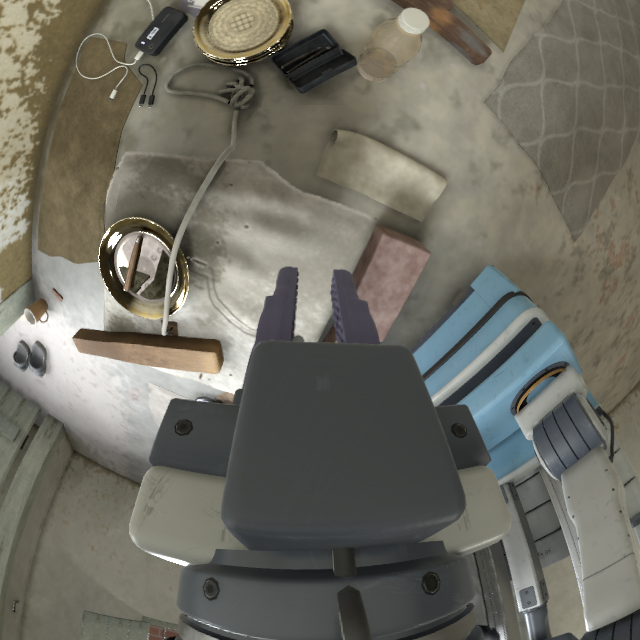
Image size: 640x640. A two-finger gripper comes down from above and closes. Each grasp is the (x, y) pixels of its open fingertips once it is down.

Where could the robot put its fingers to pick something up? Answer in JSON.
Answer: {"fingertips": [[234, 75], [244, 113]]}

